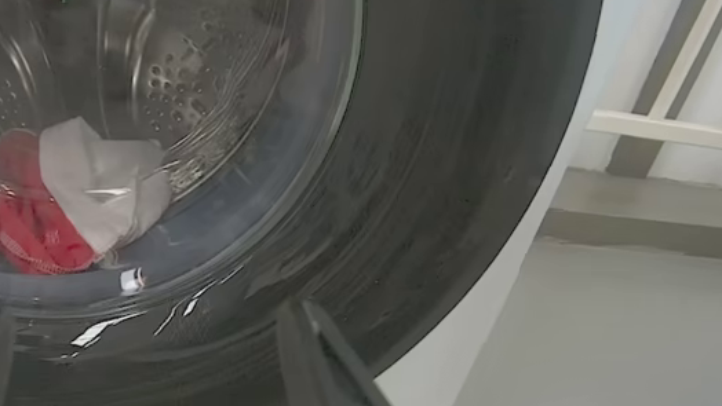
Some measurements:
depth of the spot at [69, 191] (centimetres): 40.7
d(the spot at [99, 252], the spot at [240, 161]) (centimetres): 10.0
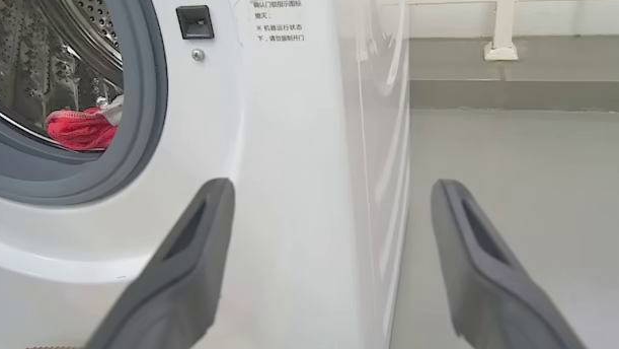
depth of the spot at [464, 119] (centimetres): 102.5
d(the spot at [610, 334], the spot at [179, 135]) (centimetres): 54.7
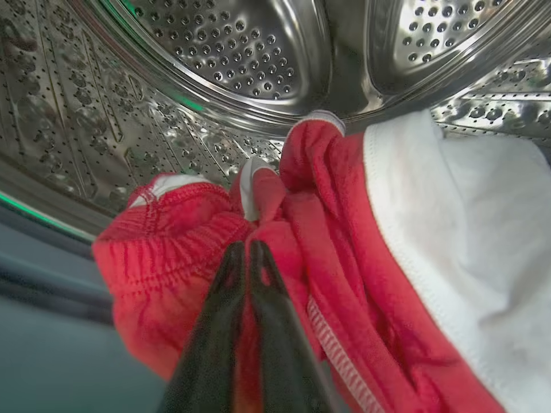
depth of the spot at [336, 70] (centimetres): 32.1
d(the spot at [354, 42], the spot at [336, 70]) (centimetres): 3.4
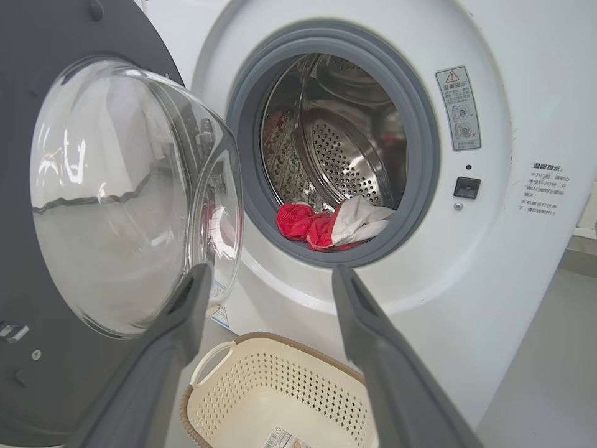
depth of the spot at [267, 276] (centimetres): 57.7
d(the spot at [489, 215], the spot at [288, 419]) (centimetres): 48.2
